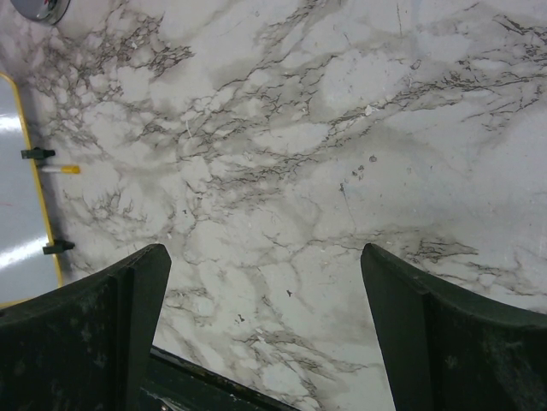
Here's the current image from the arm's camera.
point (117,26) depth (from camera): 382 mm
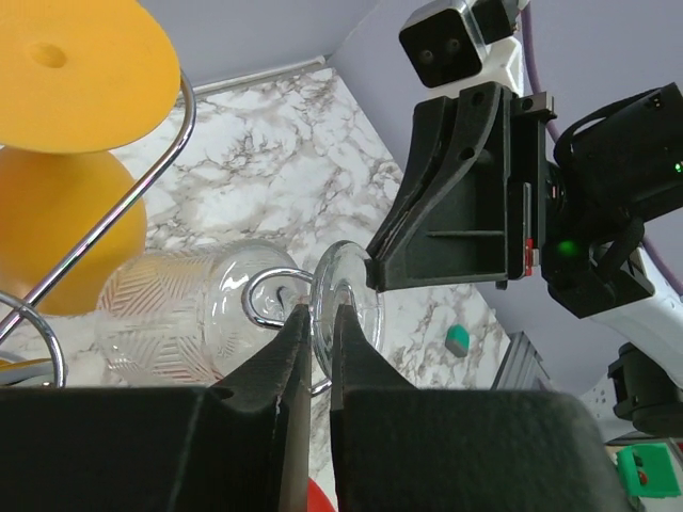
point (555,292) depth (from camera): 307 mm
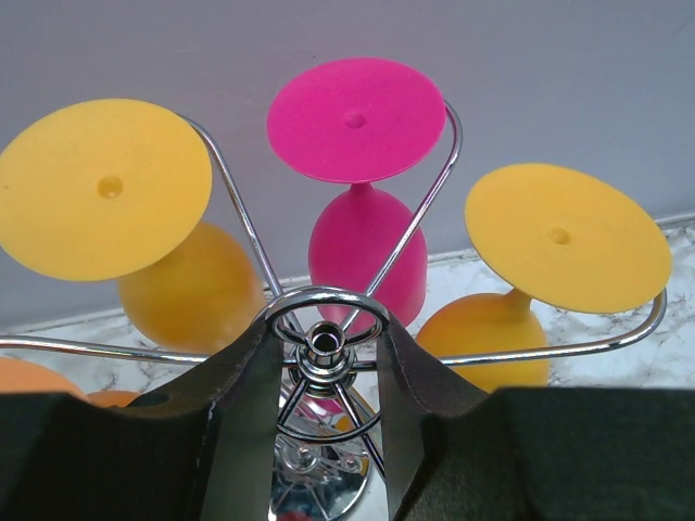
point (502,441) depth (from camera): 37 mm
